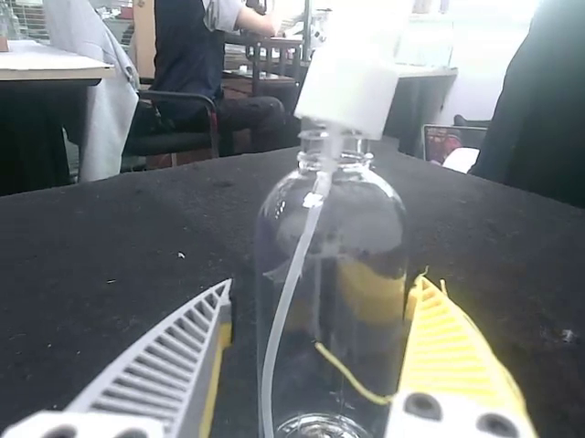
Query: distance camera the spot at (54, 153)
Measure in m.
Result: 1.27m
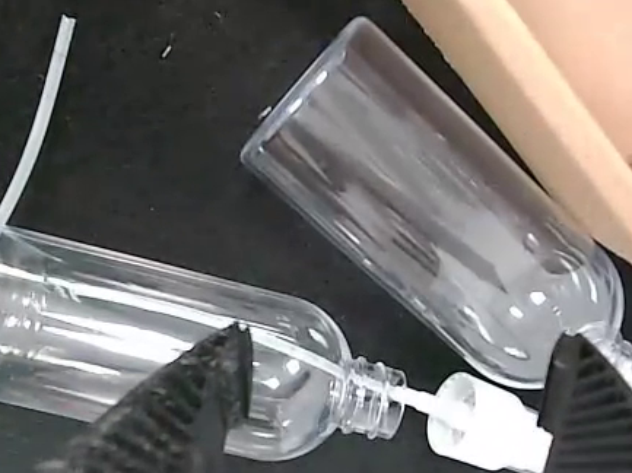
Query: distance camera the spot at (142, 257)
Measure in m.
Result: 0.17m
